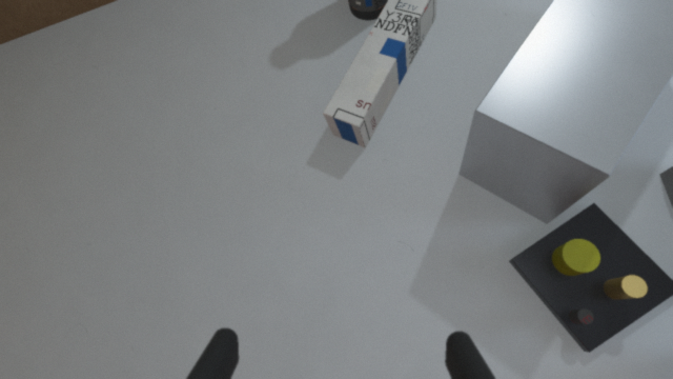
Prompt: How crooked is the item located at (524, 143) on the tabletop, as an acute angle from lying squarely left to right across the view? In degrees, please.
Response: About 52 degrees

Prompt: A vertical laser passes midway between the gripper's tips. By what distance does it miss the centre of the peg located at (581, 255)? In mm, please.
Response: About 179 mm

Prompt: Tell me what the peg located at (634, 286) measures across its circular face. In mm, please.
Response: About 17 mm

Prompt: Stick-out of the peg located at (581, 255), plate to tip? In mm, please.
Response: About 28 mm

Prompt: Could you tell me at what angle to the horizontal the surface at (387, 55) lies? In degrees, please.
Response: About 0 degrees

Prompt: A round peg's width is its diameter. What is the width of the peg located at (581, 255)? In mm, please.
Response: About 28 mm

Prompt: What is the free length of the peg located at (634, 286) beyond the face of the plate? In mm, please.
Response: About 32 mm

